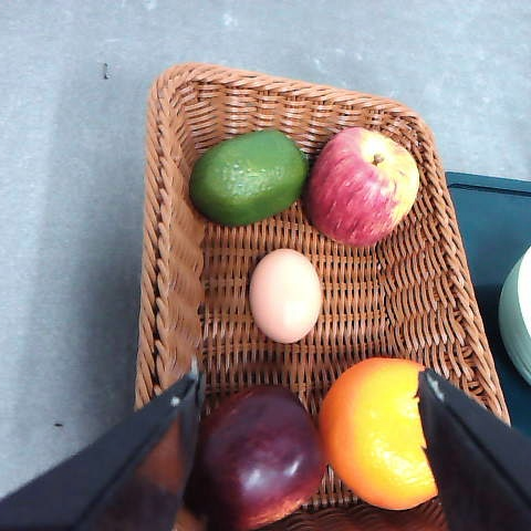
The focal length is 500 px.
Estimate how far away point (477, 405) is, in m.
0.106
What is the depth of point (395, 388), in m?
0.265
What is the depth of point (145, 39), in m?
0.402
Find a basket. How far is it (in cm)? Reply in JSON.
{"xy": [397, 295], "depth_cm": 34.9}
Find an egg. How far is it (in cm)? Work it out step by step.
Pixel: (284, 284)
Edges: (285, 249), (285, 343)
Size in pixels = 343 - 249 = 94 px
Actual size ≈ 5.8 cm
Depth = focal length × actual size / size in pixels = 500 × 5.8 / 94 = 30.9 cm
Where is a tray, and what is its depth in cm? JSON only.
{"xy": [503, 212], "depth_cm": 44.8}
